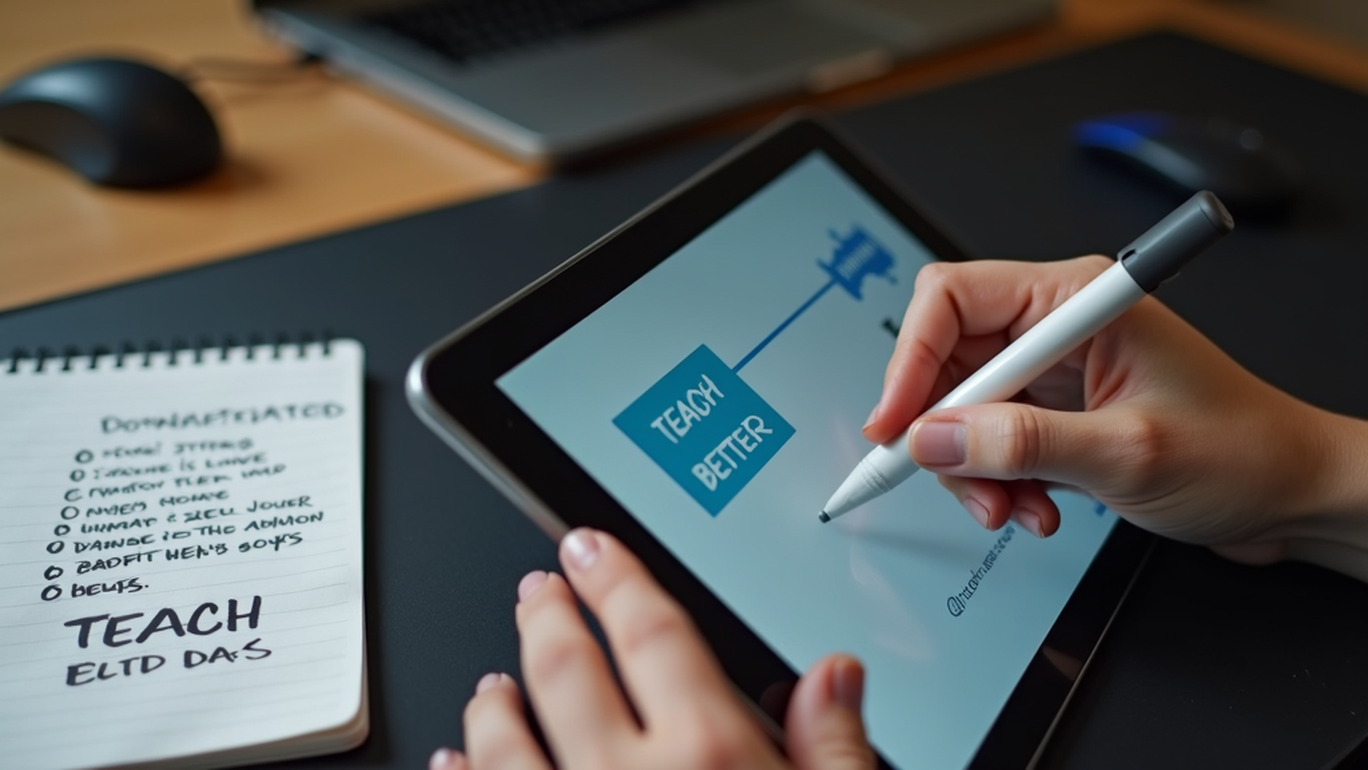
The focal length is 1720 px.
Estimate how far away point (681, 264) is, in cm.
51.9
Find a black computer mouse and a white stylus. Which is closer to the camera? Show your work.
Black computer mouse: pixel (1197, 157), depth ≈ 74.2 cm
White stylus: pixel (1052, 334), depth ≈ 50.1 cm
Compare the depths: 50.1 < 74.2
Closer: white stylus
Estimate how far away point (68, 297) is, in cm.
63.3
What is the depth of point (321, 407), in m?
0.579
